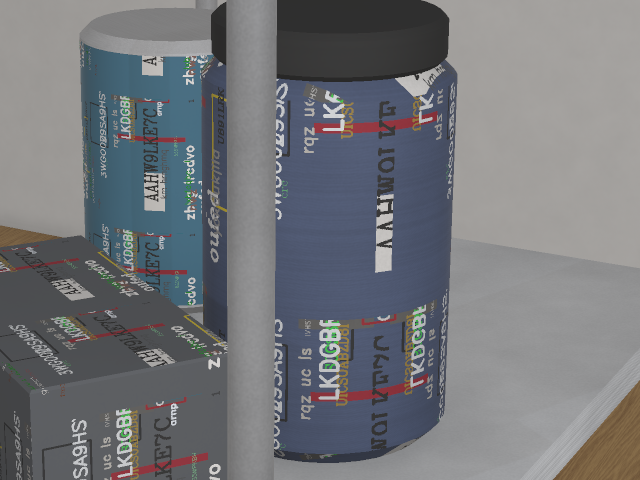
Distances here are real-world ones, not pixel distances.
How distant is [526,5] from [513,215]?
413 millimetres

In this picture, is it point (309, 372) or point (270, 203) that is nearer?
point (270, 203)

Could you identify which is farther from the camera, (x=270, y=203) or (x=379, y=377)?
(x=379, y=377)

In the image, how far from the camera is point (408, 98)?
1.806ft

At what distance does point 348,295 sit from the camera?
0.563m

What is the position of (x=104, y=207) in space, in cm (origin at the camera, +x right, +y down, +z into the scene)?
(-8.5, -1.3, 70.8)

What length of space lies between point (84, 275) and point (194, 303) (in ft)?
0.497

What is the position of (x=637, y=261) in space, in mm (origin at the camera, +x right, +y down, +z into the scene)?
(601, 41, 3411)

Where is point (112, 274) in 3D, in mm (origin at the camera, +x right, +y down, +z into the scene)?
(-65, 11, 563)

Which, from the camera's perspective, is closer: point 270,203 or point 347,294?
point 270,203

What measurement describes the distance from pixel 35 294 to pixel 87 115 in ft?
0.570

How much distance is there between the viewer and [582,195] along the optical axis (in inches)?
134.94

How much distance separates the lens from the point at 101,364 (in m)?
0.493

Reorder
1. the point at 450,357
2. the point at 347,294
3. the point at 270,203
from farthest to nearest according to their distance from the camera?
the point at 450,357 > the point at 347,294 > the point at 270,203

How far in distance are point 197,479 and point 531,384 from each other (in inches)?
7.17

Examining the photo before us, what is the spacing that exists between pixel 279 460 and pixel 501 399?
0.094m

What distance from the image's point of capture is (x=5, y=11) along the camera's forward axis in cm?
395.4

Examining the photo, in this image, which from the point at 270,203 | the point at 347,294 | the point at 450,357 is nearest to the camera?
the point at 270,203

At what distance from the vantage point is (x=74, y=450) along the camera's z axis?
48.6 centimetres

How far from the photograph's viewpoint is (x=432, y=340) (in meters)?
0.588

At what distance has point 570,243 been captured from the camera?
3.467m

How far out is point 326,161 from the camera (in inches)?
21.60

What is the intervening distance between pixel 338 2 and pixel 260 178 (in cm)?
22.5
